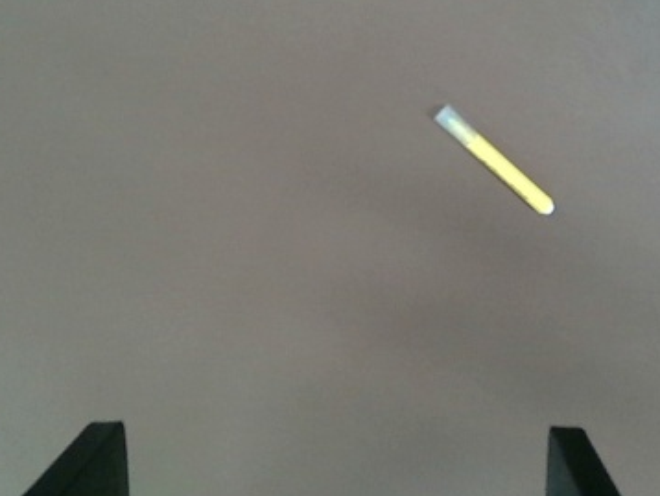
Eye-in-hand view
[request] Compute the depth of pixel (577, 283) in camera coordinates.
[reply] 0.640 meters
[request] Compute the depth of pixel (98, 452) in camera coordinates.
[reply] 0.143 meters
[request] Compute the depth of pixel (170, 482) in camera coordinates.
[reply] 0.727 meters
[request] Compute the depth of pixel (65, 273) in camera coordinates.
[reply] 0.640 meters
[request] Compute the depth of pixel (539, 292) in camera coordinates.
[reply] 0.644 meters
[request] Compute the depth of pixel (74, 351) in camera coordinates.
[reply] 0.670 meters
